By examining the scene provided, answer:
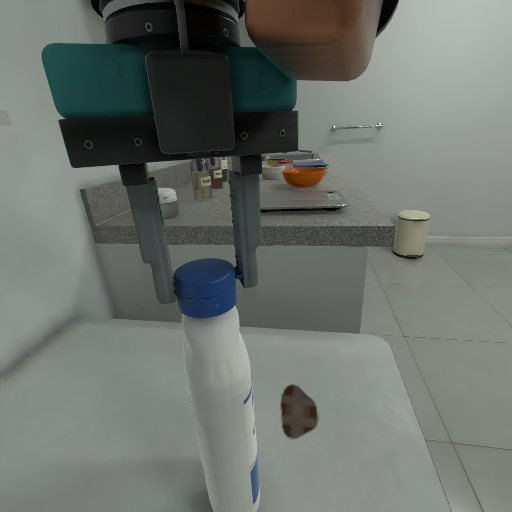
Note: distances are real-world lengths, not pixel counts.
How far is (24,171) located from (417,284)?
2.281 m

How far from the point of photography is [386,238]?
53.3 centimetres

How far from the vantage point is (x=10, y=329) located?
0.467 meters

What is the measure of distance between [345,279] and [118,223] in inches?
19.70

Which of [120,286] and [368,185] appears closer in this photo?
[120,286]

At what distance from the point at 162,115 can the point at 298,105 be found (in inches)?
106.04

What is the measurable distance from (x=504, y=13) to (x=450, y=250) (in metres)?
1.757

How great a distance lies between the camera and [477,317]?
5.645 ft

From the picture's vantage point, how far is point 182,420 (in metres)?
0.365

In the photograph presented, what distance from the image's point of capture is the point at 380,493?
11.06 inches

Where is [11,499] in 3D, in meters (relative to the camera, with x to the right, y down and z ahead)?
(-0.247, 0.246, 0.294)

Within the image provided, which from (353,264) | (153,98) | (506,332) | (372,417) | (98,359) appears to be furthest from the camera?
(506,332)

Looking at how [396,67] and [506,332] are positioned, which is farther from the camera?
[396,67]

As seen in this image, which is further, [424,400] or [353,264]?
[424,400]

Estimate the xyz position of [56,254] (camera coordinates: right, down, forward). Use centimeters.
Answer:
(-37.8, -0.3, 55.0)

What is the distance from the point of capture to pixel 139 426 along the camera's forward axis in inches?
14.20

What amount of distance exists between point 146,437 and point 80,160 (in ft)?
1.124

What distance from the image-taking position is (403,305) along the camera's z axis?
187.6 centimetres

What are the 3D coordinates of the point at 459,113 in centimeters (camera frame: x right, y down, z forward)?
(161.7, -113.3, 230.7)

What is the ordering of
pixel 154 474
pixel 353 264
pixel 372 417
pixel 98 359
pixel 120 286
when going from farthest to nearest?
pixel 120 286 > pixel 353 264 > pixel 98 359 > pixel 372 417 > pixel 154 474

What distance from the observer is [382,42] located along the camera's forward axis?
2214 millimetres

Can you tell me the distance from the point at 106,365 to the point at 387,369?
0.432m

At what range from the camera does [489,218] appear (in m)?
2.571
